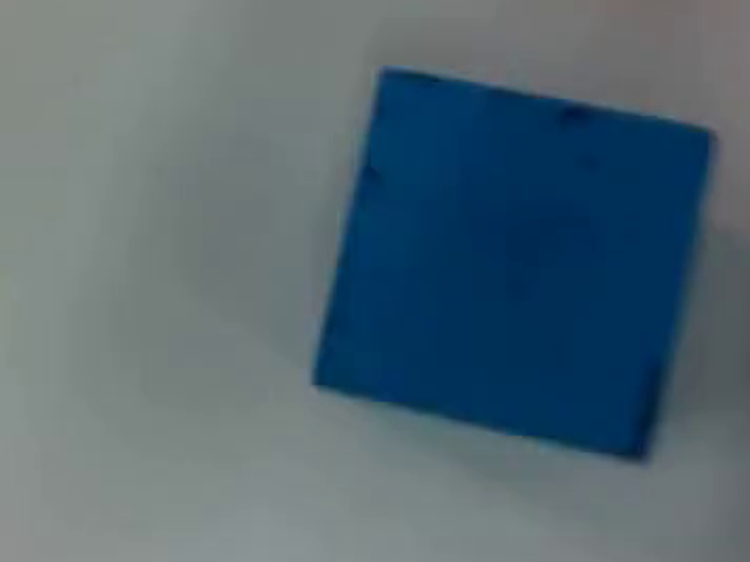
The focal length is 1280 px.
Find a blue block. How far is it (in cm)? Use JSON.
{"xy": [523, 228], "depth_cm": 18.7}
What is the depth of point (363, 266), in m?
0.191
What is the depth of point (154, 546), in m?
0.237
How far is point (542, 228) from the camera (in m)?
0.186
